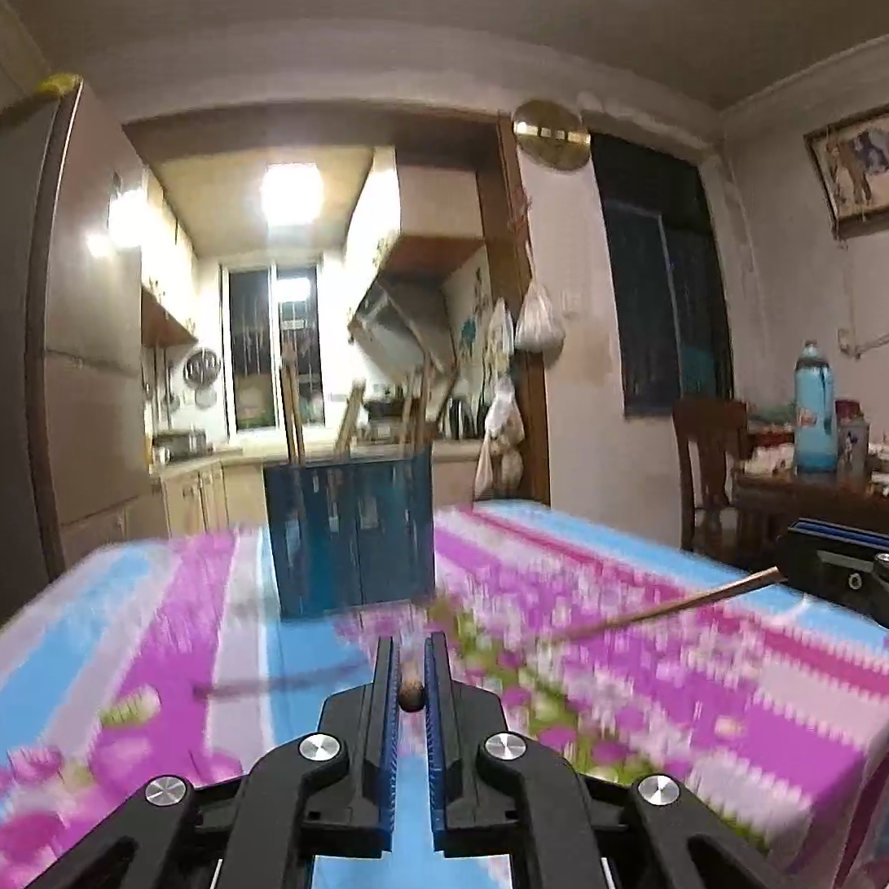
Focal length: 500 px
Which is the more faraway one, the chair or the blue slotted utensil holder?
The chair
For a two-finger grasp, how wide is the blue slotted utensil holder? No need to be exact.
0.15m
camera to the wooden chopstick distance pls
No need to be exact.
0.12m
